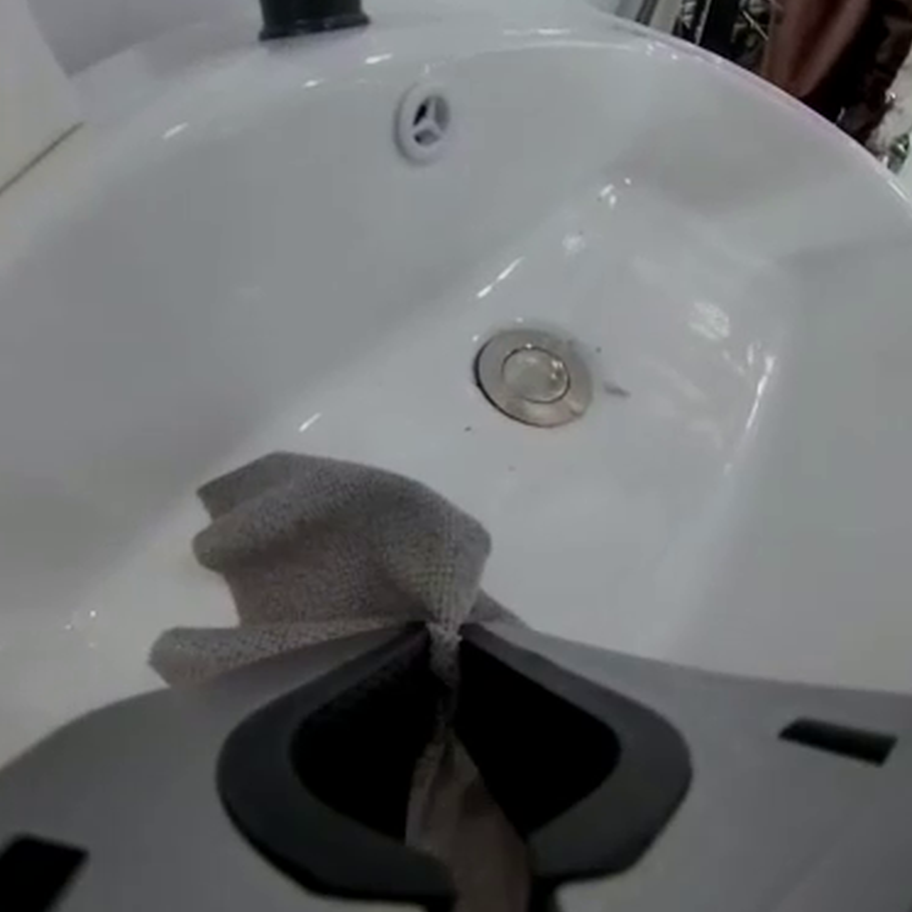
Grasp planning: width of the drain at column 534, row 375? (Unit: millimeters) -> 60 mm.
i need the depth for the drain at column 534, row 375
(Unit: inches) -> 7.1 in.
